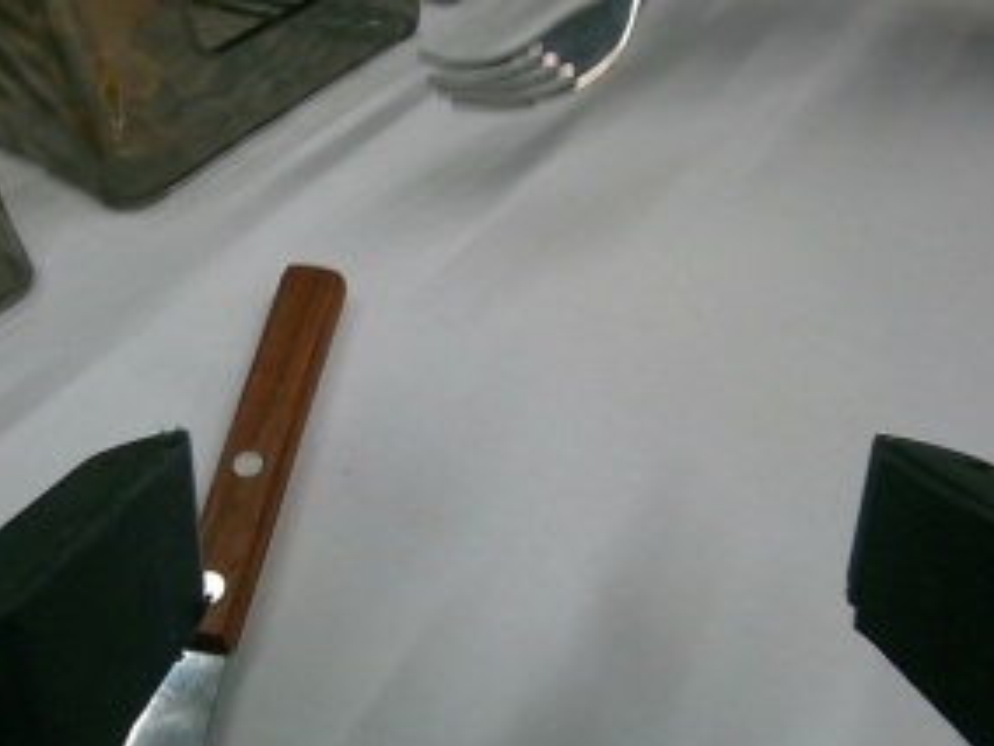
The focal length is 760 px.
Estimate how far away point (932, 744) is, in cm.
13.9
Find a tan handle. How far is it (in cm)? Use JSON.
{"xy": [260, 450], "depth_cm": 15.8}
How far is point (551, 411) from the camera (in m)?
0.182
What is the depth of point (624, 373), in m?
0.192
